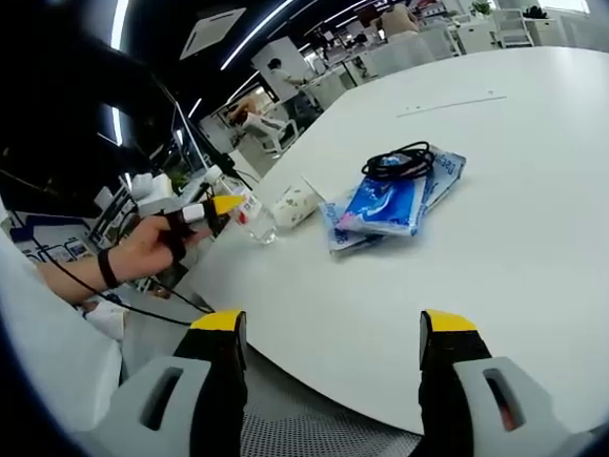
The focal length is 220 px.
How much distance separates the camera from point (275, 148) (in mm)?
2562

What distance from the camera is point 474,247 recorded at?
17.4 centimetres

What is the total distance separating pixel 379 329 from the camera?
7.46 inches

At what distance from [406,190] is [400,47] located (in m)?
1.09

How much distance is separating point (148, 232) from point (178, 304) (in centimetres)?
16.6

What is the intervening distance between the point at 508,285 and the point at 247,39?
5.31 m

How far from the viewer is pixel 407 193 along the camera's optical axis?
254 millimetres

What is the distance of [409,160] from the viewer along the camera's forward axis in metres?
0.28

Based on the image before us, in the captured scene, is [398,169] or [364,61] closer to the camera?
[398,169]

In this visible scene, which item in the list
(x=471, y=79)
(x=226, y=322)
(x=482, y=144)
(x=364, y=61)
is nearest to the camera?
(x=226, y=322)

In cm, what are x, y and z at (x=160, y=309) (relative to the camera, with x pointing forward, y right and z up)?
(32.5, -26.7, -15.1)

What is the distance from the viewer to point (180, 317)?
0.33 m

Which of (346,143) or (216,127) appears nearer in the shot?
(346,143)

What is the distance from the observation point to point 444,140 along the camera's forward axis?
0.30 m

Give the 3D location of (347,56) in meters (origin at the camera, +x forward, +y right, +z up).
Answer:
(2.798, 0.636, 2.835)

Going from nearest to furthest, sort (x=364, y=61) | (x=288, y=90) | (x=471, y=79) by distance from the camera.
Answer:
(x=471, y=79)
(x=288, y=90)
(x=364, y=61)

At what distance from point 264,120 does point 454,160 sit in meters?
2.54

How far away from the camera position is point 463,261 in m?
0.17

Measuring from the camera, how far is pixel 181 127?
1.873 feet

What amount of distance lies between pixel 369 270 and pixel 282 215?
183 mm

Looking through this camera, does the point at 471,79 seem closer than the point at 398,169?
No

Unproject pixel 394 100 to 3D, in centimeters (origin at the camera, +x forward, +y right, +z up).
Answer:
(55.7, 27.0, 39.3)

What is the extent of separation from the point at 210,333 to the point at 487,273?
0.712ft
